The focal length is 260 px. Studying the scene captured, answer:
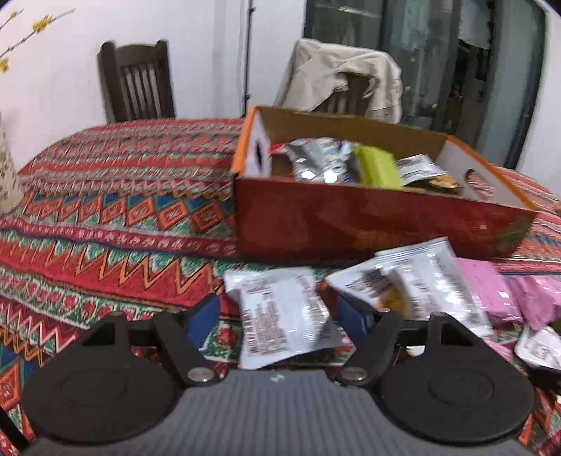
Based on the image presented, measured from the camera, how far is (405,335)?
0.083 metres

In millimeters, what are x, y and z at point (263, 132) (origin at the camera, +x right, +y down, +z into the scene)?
(-20, -137, 339)

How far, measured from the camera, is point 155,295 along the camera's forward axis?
16.2cm

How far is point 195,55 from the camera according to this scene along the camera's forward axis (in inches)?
44.55

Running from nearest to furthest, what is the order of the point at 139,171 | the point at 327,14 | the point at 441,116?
the point at 139,171 < the point at 441,116 < the point at 327,14

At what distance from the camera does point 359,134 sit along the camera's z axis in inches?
13.64

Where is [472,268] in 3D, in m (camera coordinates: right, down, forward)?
(0.160, 0.029, 0.171)

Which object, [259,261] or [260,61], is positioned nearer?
[259,261]

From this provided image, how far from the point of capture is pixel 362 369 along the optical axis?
2.42 inches

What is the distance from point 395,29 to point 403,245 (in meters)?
2.412

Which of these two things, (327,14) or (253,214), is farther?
(327,14)

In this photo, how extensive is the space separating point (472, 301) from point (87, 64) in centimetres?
82.6

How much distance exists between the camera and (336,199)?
0.537ft

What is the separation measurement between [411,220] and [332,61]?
1.036 m

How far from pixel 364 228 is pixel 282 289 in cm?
7.4

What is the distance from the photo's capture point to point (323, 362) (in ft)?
0.444

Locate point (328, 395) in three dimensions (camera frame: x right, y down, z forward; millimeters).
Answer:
(12, 38, 52)

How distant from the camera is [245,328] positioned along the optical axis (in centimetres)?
13.4

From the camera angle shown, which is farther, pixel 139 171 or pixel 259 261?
pixel 139 171

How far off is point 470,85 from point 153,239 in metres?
3.921

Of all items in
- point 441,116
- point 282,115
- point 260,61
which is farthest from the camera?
point 441,116

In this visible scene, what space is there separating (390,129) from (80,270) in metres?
0.413

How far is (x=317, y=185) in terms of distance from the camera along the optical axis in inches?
6.18
